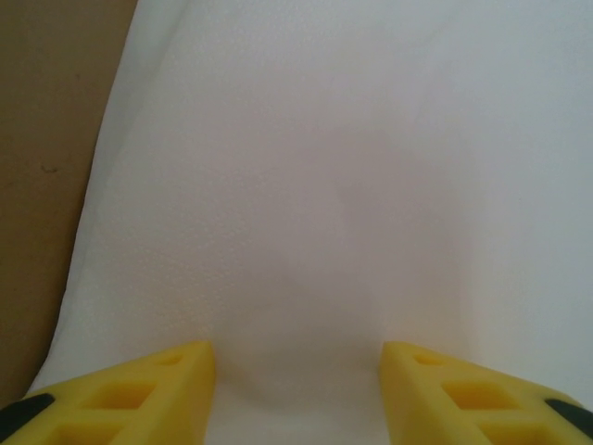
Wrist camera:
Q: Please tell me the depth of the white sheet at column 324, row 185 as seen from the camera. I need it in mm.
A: 88 mm
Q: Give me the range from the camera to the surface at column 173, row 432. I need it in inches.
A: 2.6 in
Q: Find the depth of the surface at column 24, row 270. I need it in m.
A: 0.079 m
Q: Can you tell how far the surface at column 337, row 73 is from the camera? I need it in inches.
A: 3.5 in
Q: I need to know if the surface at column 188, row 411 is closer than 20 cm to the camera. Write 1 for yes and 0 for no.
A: 1
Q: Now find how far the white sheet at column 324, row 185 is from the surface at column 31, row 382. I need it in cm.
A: 9.0 cm
